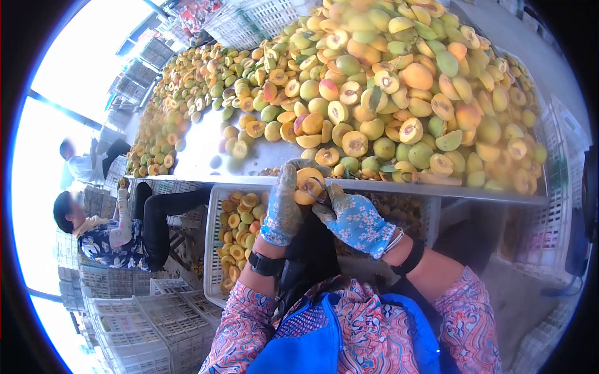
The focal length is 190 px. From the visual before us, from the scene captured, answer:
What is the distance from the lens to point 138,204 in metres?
0.93

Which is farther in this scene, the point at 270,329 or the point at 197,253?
the point at 197,253

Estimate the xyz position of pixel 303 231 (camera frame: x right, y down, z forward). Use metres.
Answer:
(-0.003, 0.075, 0.375)

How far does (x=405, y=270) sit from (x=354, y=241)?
99 mm

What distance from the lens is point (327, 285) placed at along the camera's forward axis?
421 millimetres

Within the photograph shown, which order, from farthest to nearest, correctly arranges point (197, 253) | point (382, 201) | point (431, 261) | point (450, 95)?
point (197, 253) → point (382, 201) → point (450, 95) → point (431, 261)

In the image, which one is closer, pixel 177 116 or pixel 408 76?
pixel 408 76

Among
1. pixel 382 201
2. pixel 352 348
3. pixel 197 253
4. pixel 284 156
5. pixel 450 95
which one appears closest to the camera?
pixel 352 348

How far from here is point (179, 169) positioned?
744 millimetres

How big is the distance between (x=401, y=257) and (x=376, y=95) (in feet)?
1.05

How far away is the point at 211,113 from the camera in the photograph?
2.314ft

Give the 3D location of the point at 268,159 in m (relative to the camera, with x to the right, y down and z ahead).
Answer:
(-0.105, -0.096, 0.538)

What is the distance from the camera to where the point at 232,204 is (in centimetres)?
83.5

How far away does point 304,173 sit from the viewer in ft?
1.02

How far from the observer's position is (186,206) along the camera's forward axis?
3.295ft

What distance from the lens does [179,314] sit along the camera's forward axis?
0.57 metres

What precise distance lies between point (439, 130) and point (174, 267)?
1684 mm

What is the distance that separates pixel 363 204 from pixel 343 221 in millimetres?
44

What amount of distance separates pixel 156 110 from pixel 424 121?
5.429 ft

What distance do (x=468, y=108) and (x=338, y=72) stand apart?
318mm

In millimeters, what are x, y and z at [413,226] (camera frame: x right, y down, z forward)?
(391, 121, 606)

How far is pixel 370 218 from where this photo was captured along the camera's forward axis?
28.4 centimetres
